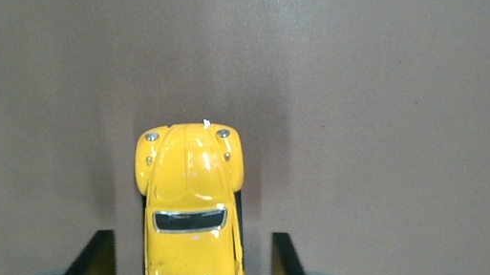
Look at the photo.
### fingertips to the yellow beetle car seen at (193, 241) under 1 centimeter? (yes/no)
no

